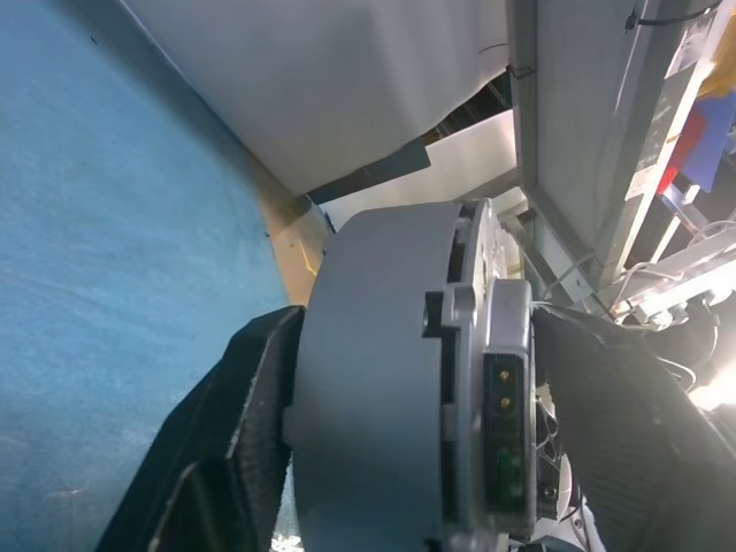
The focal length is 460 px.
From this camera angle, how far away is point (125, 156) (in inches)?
12.29

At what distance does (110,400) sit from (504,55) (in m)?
0.731

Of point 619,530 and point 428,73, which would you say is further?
point 428,73

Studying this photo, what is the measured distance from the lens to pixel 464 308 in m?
0.079

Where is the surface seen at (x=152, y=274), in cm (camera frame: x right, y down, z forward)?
(-13.2, -0.4, 27.0)

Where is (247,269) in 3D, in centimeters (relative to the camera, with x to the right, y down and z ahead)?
(-11.5, -1.0, 42.4)

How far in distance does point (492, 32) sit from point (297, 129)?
32.3cm

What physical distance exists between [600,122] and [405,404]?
1.935 feet

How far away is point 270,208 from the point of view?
59.3 centimetres

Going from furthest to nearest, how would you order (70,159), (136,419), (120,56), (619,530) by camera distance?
(120,56)
(70,159)
(136,419)
(619,530)

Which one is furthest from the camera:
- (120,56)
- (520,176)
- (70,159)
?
(520,176)

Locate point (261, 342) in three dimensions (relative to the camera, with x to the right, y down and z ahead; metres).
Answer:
(-0.019, 0.011, 0.079)

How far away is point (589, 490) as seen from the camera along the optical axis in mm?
74

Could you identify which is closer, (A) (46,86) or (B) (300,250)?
(A) (46,86)

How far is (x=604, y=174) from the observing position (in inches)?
23.90

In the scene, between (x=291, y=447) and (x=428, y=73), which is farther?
(x=428, y=73)

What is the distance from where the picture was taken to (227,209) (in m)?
0.449

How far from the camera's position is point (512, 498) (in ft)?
0.263

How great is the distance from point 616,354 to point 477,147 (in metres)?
0.926

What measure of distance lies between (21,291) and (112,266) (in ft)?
0.204

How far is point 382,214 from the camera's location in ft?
0.354

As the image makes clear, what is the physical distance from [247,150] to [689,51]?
0.510 m

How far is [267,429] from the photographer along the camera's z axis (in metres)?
0.073
